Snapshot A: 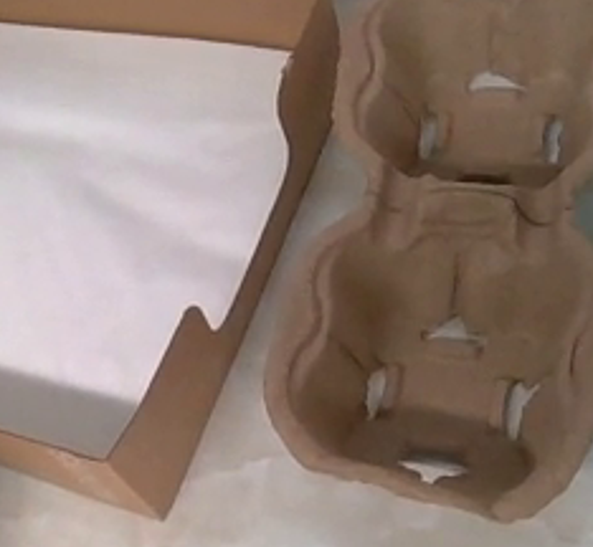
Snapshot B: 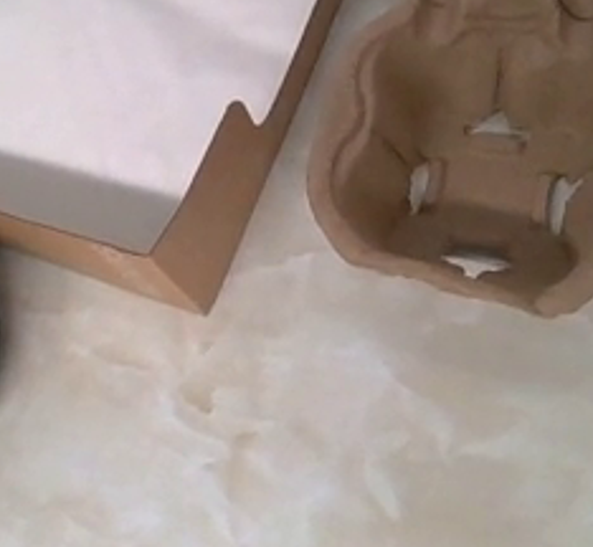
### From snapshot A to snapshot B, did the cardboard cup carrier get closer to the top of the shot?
yes

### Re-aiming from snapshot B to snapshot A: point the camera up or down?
up

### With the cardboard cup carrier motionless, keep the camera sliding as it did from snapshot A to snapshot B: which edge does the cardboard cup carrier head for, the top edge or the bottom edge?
the top edge

